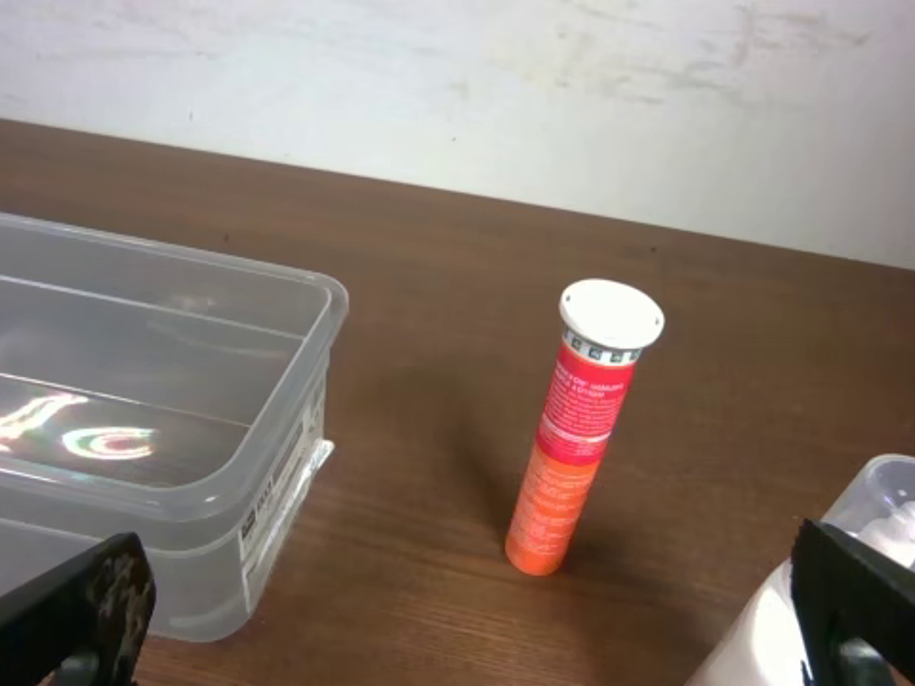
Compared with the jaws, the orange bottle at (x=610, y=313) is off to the right.
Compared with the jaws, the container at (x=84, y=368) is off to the left.
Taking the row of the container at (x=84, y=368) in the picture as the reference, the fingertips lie below it.
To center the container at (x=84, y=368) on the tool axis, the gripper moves 19.0 cm left and 7.6 cm down.
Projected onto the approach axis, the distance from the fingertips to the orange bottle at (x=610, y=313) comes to 12.2 cm.
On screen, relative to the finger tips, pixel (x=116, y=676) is lower.
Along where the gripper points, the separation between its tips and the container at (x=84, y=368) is 21.3 cm.
